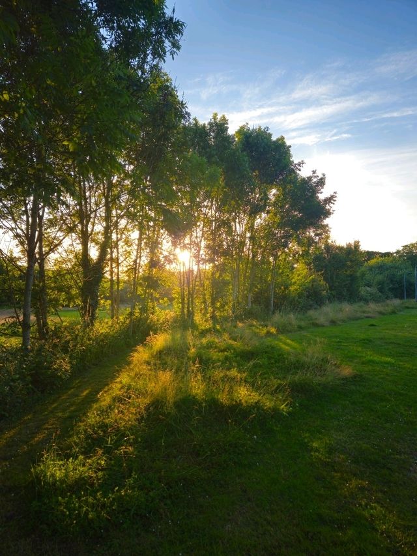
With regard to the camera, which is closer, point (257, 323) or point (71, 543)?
point (71, 543)

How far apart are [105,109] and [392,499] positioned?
5748mm

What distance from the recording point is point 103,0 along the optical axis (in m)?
4.48

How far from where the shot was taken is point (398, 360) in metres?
8.96

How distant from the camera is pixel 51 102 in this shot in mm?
3984

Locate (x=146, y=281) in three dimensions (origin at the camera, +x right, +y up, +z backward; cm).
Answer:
(-322, -20, -1508)

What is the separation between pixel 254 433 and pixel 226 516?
1708 millimetres

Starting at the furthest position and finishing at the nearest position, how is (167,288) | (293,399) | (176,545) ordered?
(167,288)
(293,399)
(176,545)

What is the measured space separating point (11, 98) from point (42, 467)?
4.45 meters

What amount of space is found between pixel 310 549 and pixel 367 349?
30.9 ft

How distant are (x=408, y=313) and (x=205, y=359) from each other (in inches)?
1014

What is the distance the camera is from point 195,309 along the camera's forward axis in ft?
77.9

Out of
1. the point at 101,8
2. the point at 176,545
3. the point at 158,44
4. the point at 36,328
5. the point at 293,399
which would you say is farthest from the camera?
the point at 36,328

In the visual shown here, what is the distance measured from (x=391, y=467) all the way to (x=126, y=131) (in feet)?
19.1

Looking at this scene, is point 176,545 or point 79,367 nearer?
point 176,545

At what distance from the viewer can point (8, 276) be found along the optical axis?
6625mm

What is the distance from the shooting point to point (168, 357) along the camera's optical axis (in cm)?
819

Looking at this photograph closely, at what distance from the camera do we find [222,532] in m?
2.86

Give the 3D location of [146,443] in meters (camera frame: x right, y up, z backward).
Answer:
(-0.90, -2.42, -4.22)

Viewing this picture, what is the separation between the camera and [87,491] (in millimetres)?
3242

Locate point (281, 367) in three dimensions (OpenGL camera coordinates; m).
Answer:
(2.00, -2.45, -7.85)

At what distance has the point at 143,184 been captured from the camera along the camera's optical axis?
826cm

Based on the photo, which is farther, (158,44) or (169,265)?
(169,265)
